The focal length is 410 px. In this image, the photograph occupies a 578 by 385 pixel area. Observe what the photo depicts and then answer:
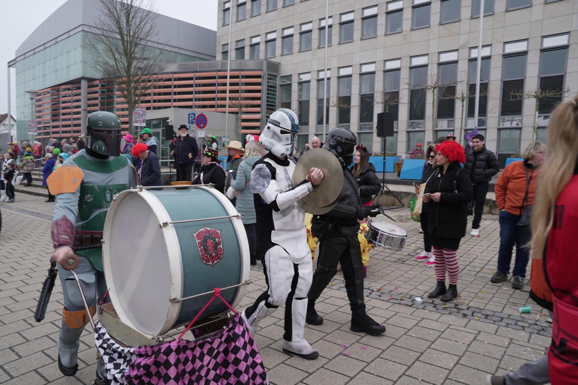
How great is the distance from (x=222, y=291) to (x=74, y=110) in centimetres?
4531

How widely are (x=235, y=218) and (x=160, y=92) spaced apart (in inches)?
1426

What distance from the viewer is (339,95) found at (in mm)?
31266

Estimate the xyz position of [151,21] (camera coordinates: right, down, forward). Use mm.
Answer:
(-7899, -9831, 23703)

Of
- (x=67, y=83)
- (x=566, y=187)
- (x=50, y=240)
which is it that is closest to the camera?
(x=566, y=187)

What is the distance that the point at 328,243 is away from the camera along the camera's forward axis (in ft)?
13.6

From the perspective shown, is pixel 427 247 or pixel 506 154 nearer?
pixel 427 247

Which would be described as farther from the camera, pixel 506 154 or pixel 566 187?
pixel 506 154

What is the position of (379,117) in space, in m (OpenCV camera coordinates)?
(2.99, -2.46, 13.55)

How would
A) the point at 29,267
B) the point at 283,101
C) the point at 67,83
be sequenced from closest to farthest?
the point at 29,267 < the point at 283,101 < the point at 67,83

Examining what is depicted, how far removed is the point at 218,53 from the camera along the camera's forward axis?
127 feet

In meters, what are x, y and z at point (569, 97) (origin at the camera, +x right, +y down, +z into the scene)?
(14.90, -5.07, 21.94)

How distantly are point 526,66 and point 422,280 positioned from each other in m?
22.8

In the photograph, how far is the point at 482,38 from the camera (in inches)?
980

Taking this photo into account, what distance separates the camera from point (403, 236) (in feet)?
16.0

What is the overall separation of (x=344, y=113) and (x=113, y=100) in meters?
22.0

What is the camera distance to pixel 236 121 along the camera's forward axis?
3438cm

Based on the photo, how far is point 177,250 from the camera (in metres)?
2.20

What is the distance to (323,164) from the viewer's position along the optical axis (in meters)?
3.28

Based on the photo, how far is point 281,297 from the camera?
10.8 feet

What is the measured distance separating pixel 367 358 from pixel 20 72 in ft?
202

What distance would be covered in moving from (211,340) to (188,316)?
189 mm

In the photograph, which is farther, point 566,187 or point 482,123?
point 482,123
